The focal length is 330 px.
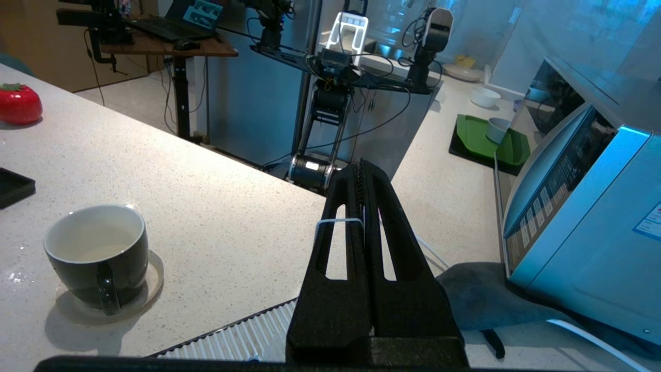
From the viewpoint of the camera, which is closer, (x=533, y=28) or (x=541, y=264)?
(x=541, y=264)

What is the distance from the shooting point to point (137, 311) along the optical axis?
0.389 metres

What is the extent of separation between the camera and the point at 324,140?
151.8cm

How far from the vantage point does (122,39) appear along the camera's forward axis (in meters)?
1.303

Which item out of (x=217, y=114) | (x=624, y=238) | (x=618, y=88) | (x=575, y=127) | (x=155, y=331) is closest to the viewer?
(x=155, y=331)

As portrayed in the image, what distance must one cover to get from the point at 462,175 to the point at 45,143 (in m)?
0.884

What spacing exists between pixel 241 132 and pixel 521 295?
1775 mm

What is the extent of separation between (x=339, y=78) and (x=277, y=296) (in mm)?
1079

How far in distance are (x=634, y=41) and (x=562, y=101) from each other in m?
1.046

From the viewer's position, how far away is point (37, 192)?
1.691ft

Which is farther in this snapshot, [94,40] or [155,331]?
[94,40]

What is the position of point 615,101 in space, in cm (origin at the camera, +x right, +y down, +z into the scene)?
(42.8, -12.5, 50.0)

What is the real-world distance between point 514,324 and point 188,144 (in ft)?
2.167

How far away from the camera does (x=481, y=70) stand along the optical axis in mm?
1802

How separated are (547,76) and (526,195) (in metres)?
0.341

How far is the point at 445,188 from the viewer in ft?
2.484

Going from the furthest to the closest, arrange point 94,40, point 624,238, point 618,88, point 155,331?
1. point 94,40
2. point 618,88
3. point 624,238
4. point 155,331

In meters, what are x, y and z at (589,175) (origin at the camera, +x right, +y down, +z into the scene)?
(0.331, -0.012, 0.424)

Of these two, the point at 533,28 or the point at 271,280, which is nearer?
the point at 271,280

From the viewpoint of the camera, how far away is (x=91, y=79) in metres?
2.669

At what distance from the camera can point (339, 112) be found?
1.397 m

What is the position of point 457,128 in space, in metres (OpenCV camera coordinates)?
(0.377, -0.168, 1.003)

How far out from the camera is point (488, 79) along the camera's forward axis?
1523 mm
